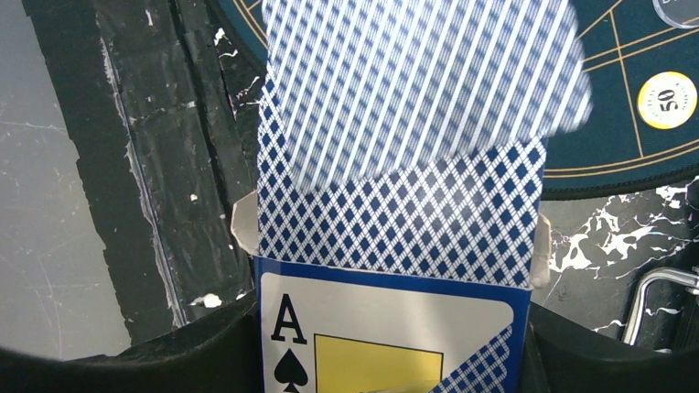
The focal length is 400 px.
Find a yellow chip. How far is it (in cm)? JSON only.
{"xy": [669, 93], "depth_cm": 28.3}
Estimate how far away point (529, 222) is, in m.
0.08
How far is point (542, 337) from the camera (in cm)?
8.1
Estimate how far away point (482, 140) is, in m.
0.08
